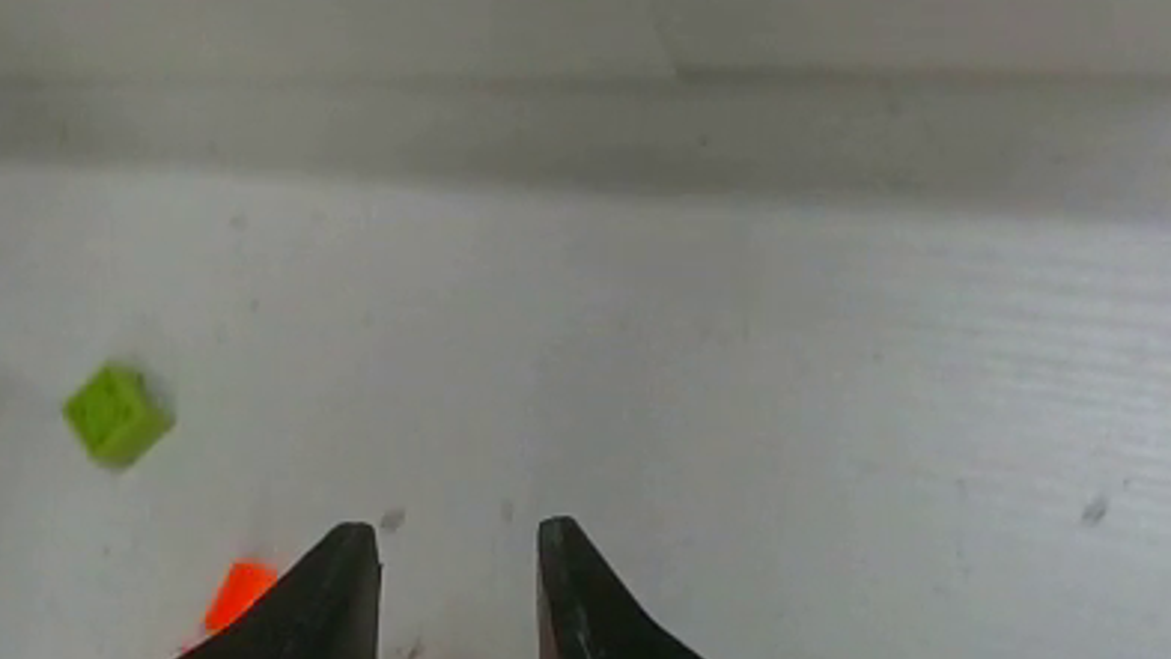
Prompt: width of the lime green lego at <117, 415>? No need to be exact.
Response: 2 cm

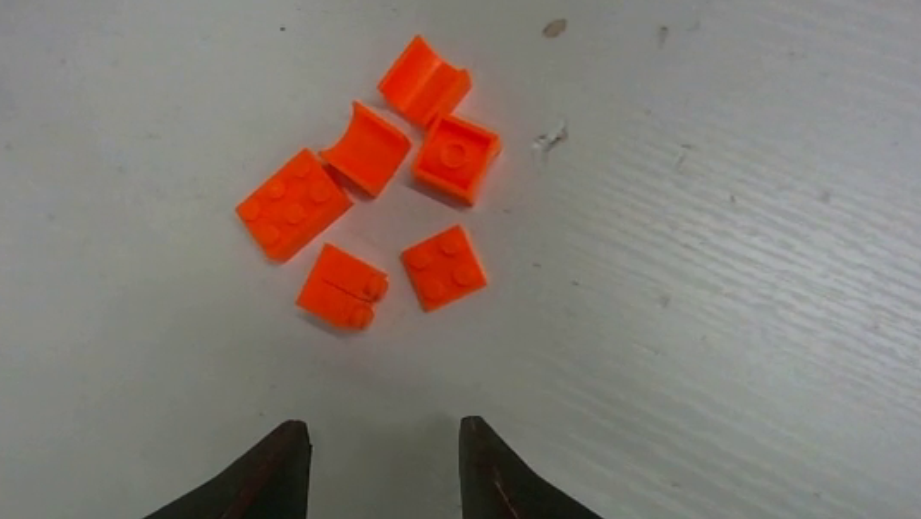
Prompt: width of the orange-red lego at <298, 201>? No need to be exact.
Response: 2 cm

